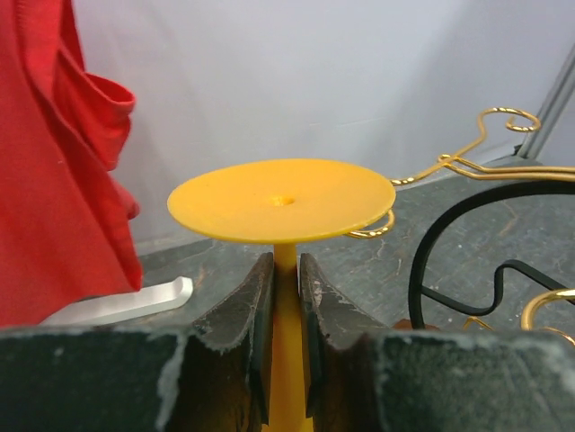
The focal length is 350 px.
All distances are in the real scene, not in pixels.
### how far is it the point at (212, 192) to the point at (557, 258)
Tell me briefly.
approx 62.0 cm

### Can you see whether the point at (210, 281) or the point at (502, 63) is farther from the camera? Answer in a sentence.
The point at (502, 63) sits farther back.

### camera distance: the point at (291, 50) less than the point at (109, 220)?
nope

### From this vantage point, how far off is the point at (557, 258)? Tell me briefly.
54.3 cm, roughly.

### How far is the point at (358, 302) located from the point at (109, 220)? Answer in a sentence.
That's roughly 31.6 cm.

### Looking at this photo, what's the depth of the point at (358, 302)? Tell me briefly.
Looks like 46.6 cm.

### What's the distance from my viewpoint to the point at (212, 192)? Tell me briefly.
11.3 cm from the camera.

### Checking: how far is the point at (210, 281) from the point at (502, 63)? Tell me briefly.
Around 60.9 cm.

